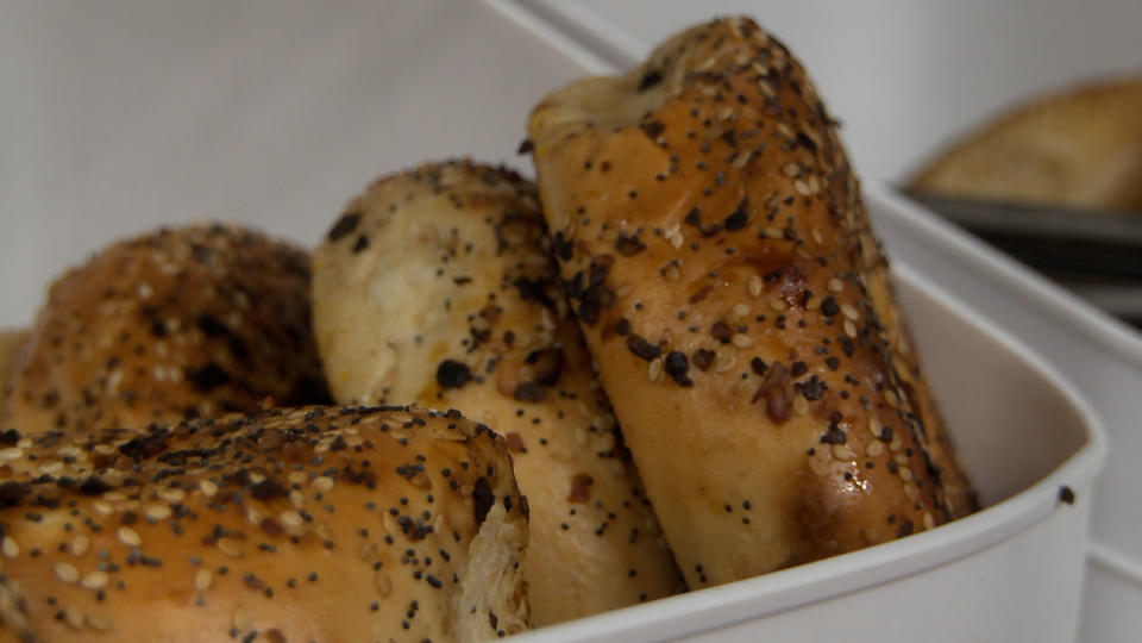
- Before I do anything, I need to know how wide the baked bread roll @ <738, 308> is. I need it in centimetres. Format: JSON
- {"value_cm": 5.2}
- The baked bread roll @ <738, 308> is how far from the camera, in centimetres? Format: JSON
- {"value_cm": 31.5}
